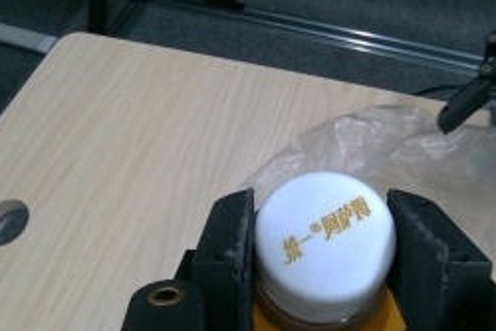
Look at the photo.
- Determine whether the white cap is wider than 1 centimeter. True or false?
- True.
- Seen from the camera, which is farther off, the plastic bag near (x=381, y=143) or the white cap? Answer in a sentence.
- The plastic bag is the more distant one.
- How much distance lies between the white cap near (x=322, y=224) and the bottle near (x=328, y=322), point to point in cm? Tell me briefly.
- Best guess: 2.1 centimeters.
